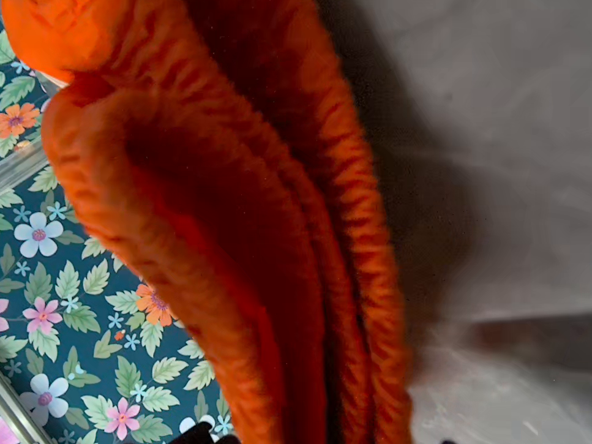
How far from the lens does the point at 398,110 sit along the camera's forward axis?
0.070 m

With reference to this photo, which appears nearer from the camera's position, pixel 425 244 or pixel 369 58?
pixel 369 58

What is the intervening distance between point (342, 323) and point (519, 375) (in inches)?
1.77

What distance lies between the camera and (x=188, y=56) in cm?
6.4

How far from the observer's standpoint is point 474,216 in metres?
0.072

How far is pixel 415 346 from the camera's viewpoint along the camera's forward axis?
0.128m

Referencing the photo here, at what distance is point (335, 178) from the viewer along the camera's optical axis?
0.074m

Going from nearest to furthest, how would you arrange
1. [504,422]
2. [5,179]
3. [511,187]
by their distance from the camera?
[511,187] < [504,422] < [5,179]

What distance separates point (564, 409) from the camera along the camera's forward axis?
3.43 inches

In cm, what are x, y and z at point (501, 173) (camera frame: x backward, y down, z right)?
(-6.2, -0.7, 3.0)

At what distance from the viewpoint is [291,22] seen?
65mm

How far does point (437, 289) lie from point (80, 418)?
34.84 inches

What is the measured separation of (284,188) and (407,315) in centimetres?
6.6

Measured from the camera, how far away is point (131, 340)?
83.0cm

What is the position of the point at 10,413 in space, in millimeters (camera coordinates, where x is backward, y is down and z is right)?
(-724, 327, -519)

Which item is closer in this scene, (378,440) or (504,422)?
(378,440)

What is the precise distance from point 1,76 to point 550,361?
0.802 m

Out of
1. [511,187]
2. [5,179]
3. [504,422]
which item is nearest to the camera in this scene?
[511,187]

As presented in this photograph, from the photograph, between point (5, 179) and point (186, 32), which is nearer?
point (186, 32)

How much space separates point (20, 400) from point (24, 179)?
41.2 centimetres

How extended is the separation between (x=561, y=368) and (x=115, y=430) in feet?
2.918

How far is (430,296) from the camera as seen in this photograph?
10.1 centimetres

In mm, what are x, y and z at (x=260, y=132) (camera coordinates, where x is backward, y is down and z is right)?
(-69, -14, -6)
